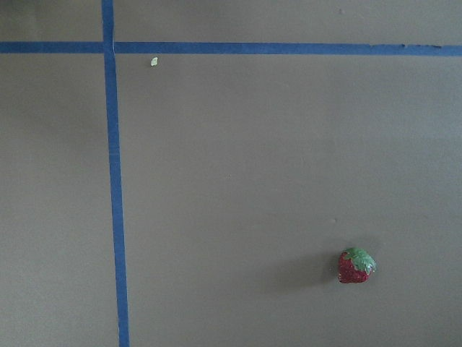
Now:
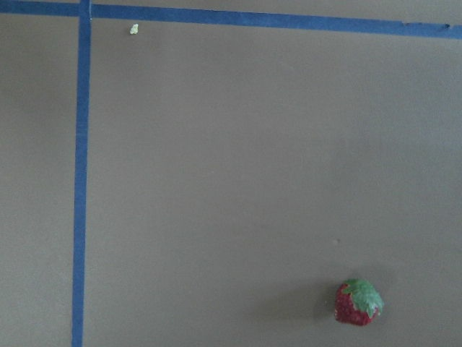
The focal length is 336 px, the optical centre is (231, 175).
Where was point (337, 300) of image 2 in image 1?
[340, 265]
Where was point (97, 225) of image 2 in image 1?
[133, 231]
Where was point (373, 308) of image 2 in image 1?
[369, 267]
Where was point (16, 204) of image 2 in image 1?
[58, 221]
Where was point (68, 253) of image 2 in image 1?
[109, 258]
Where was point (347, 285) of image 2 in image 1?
[347, 252]
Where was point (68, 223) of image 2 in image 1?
[107, 231]
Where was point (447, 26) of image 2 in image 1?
[403, 46]
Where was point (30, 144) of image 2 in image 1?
[68, 167]
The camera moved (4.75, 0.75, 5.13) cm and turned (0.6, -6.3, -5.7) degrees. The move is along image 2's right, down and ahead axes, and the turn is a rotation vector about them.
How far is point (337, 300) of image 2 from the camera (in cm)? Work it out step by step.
Match in image 1: (340, 265)
Lens distortion: small
Without the rotation = (340, 265) rotated by (-0.6, 6.3, 5.7) degrees = (373, 285)
Parallax in x = 373 - 337 = 36 px
Pixels from centre = 373 - 231 = 142 px
Depth = (focal length · move right - pixels from centre · move ahead) / parallax = (336 · 4.75 - 142 · 5.13) / 36 = (1596 - 728.46) / 36 = 867.54 / 36 = 24.1 cm
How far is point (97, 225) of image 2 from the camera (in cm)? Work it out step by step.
Match in image 1: (133, 231)
Lens distortion: small
Without the rotation = (133, 231) rotated by (-0.6, 6.3, 5.7) degrees = (167, 225)
Parallax in x = 167 - 97 = 70 px
Pixels from centre = 167 - 231 = -64 px
Depth = (focal length · move right - pixels from centre · move ahead) / parallax = (336 · 4.75 - (-64) · 5.13) / 70 = (1596 - (-328.32)) / 70 = 1924.32 / 70 = 27.5 cm
